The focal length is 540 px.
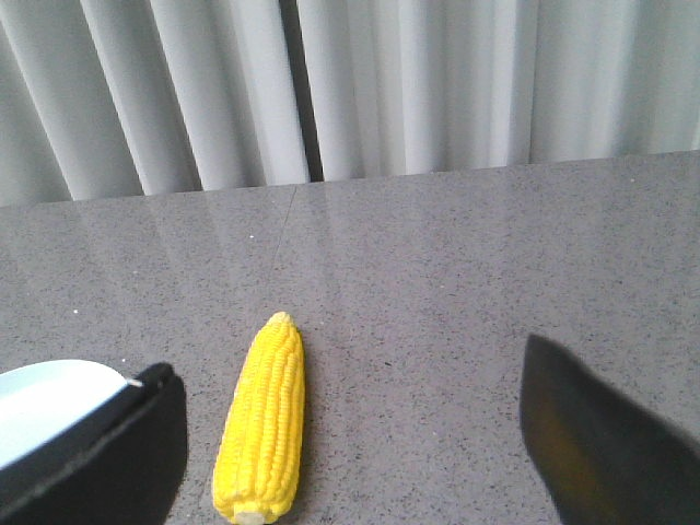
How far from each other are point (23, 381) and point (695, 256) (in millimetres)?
606

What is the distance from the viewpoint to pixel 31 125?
0.758 metres

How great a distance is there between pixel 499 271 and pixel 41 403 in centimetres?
41.8

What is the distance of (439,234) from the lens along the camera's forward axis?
23.50 inches

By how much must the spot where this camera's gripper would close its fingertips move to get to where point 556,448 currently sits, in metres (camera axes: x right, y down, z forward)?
(0.036, 0.005, -0.016)

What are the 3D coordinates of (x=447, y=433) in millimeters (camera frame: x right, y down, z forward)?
(70, 127, 375)

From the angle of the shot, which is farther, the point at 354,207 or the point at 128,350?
the point at 354,207

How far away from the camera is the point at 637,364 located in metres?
0.407

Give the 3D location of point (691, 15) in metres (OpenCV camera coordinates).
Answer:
(0.400, -0.271, 0.627)

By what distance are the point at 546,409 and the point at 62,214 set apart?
0.782m

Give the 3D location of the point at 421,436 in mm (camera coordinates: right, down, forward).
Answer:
(52, 130, 375)

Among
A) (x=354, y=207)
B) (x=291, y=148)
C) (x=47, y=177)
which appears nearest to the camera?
(x=354, y=207)

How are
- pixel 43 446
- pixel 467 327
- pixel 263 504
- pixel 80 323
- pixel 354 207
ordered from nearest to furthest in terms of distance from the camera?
pixel 43 446 < pixel 263 504 < pixel 467 327 < pixel 80 323 < pixel 354 207

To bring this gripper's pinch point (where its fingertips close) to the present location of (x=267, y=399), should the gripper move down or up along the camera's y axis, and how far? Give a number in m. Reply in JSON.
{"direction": "down", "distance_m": 0.068}

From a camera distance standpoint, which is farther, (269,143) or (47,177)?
(47,177)

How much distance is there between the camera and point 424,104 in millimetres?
698

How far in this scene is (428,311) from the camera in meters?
0.487

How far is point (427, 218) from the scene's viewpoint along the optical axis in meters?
0.631

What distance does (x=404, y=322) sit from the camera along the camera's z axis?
1.572ft

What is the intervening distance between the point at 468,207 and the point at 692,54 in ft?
1.063

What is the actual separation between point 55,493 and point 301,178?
2.313 ft

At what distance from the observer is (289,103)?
70.4cm

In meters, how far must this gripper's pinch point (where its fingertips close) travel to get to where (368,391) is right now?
0.310

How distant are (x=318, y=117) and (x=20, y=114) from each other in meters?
0.413

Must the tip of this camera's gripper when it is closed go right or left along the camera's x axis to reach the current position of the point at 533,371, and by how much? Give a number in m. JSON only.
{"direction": "right", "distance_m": 0.035}

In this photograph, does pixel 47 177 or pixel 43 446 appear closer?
pixel 43 446

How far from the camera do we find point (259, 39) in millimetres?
661
